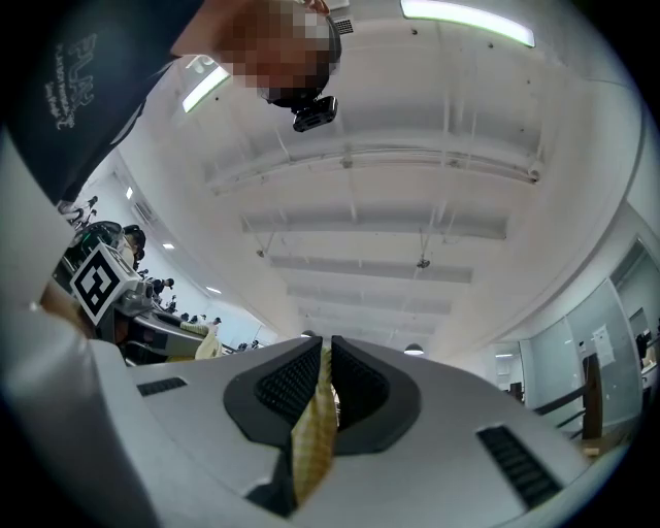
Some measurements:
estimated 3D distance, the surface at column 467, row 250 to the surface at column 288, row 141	3.73 meters
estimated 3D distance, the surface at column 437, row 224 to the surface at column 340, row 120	2.22 meters
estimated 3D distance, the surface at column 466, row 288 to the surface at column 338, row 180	3.98 meters
